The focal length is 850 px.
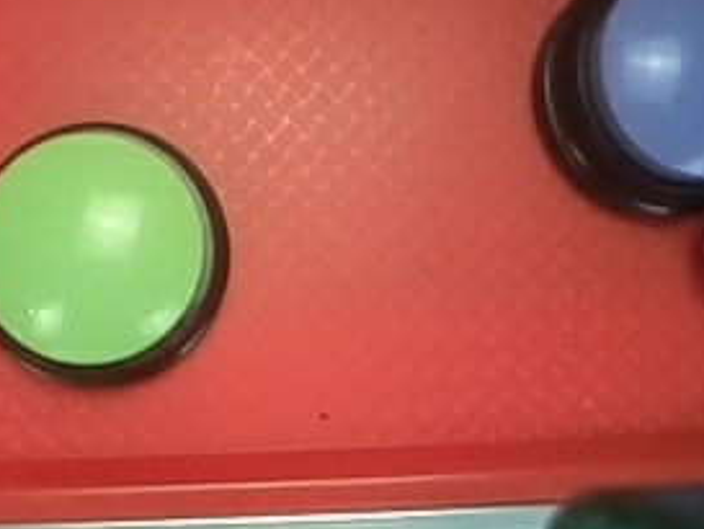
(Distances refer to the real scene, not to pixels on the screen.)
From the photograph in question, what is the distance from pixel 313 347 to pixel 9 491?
113mm

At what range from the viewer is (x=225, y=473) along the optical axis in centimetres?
27.7

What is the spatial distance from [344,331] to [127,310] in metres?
0.078

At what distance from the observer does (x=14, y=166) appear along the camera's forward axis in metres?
0.251

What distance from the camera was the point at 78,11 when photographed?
0.964 feet

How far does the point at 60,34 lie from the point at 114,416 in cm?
13.5

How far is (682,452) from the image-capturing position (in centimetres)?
29.9

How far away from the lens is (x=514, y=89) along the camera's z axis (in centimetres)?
31.3

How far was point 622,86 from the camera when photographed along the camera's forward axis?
0.284 meters

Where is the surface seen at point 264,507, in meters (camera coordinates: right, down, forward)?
(-0.028, 0.079, 0.275)

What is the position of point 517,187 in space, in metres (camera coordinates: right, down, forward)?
(0.058, -0.027, 0.309)

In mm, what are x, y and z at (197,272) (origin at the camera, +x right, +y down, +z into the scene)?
(-47, 2, 259)

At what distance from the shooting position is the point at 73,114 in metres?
0.289

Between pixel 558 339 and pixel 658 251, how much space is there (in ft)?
0.157

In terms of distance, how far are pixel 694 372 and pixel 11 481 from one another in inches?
9.41

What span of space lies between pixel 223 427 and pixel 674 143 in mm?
172

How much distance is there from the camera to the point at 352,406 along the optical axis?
292 millimetres

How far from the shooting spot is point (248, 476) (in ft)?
0.908
